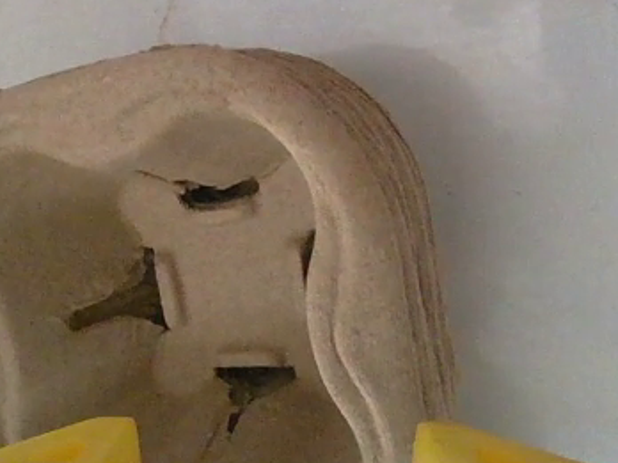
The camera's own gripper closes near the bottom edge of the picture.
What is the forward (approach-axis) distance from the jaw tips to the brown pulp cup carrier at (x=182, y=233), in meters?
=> 0.083
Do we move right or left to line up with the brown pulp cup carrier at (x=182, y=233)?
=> left
